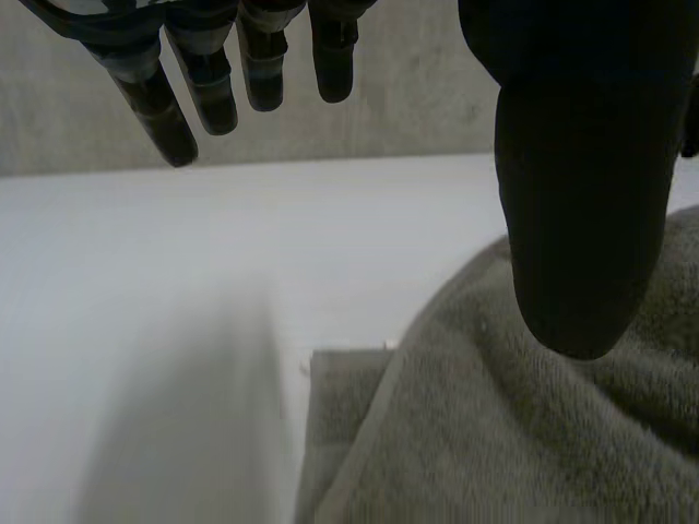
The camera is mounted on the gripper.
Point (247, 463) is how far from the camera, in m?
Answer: 0.301 m
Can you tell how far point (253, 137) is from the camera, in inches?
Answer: 26.1 in
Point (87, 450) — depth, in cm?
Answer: 30.4 cm
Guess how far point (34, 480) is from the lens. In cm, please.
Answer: 28.6 cm
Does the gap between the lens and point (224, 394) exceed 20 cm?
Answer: yes
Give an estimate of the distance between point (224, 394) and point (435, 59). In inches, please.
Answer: 23.4 in
